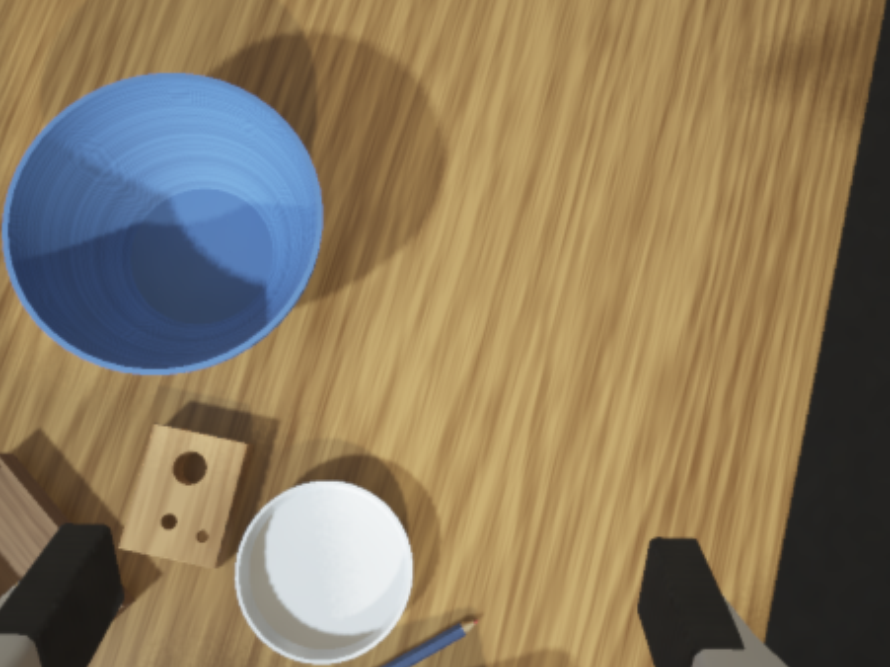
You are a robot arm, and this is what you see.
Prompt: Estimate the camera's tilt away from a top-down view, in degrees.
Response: 11

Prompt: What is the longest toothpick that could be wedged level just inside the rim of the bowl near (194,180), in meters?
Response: 0.15

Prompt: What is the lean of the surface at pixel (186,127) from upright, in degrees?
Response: 30

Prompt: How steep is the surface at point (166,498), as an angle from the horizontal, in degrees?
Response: 0

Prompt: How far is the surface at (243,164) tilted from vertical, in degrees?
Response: 36

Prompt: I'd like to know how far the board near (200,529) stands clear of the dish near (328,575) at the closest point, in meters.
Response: 0.01

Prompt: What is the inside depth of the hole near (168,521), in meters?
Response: 0.01

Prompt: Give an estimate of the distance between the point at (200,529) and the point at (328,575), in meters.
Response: 0.07

